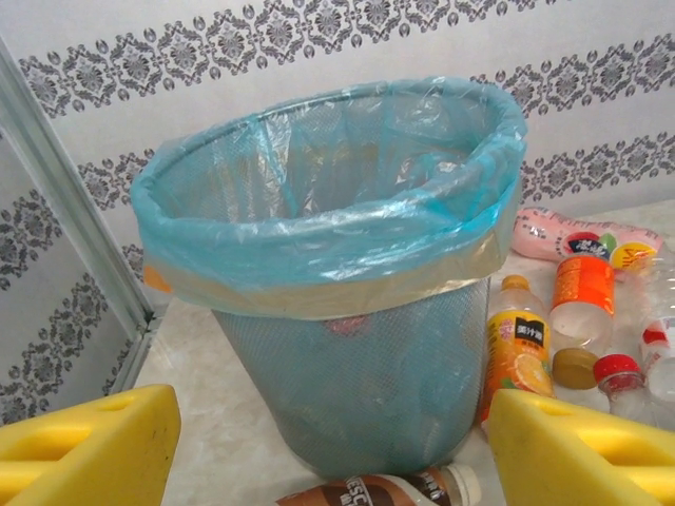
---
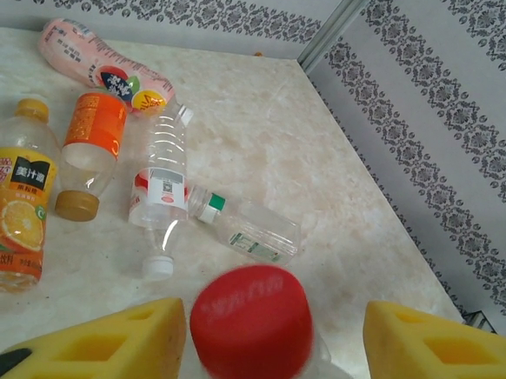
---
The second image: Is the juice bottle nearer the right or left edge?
Left
